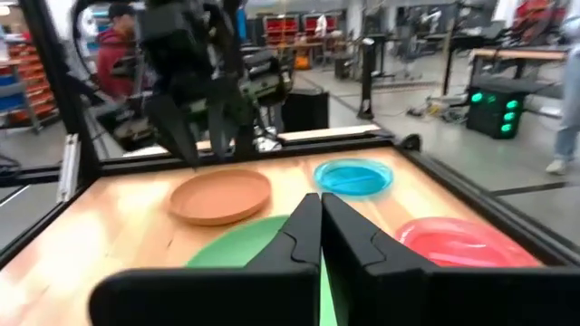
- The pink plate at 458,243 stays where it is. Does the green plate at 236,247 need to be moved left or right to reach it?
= right
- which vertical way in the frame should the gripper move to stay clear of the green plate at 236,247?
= up
